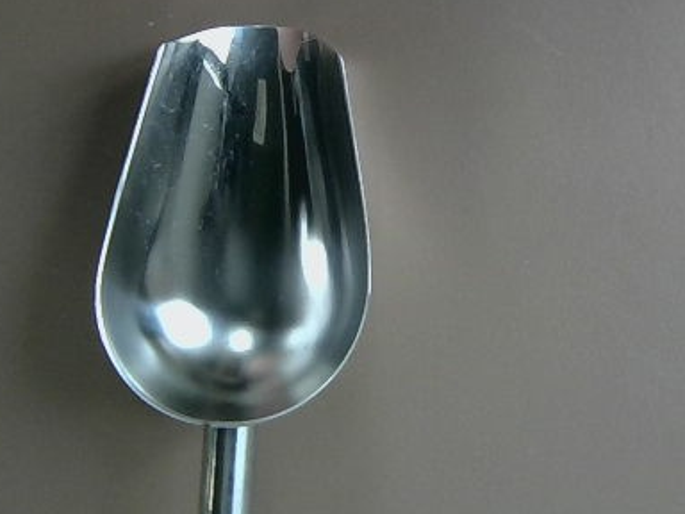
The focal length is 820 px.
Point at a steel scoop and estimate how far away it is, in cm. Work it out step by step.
Position in the image: (234, 266)
Edges: (97, 270), (358, 337)
Apparent size = sqrt((358 - 97)^2 + (337 - 270)^2) = 269 px
True size ≈ 9.7 cm
Depth = focal length * true size / apparent size = 820 * 9.7 / 269 = 29.6 cm
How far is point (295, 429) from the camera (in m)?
0.334
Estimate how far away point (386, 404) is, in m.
0.333
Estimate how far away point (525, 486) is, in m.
0.333
